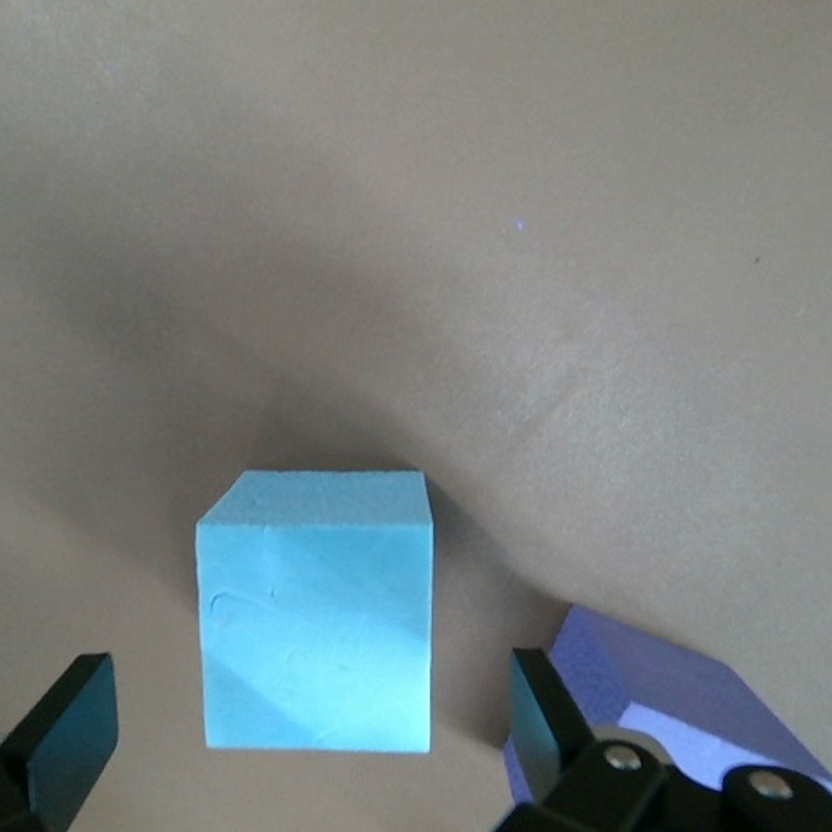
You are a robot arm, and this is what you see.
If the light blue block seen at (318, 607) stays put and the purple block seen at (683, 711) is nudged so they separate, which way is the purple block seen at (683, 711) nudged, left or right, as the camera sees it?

right

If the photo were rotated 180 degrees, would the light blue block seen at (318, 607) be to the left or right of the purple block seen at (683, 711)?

right

